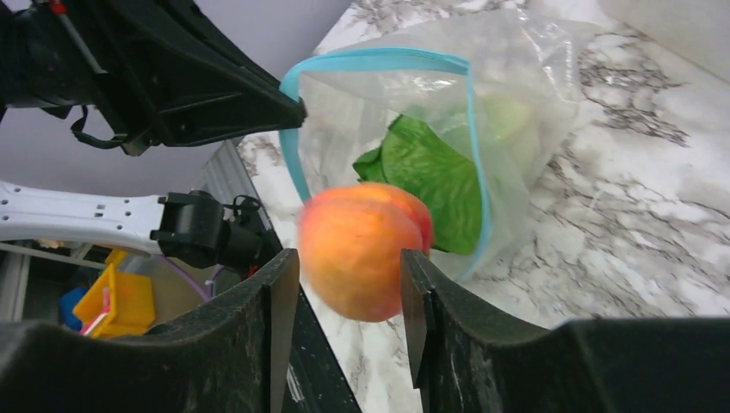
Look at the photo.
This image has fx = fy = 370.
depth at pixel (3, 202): 16.2 inches
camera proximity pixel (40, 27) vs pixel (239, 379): pixel (239, 379)
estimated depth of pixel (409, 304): 4.9 inches
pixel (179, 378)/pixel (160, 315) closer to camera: pixel (179, 378)
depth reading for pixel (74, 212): 16.8 inches
